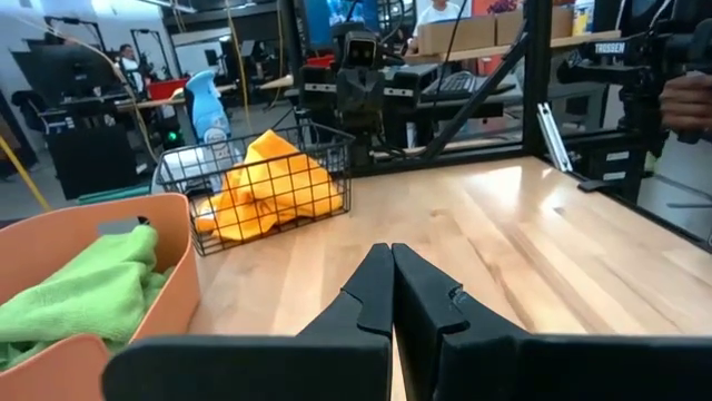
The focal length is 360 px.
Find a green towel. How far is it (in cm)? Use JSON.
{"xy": [95, 299], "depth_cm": 29.4}
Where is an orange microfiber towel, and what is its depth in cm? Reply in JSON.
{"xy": [278, 191], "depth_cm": 56.1}
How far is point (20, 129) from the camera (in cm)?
453.7
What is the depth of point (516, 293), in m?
0.369
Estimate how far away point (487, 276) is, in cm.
40.1
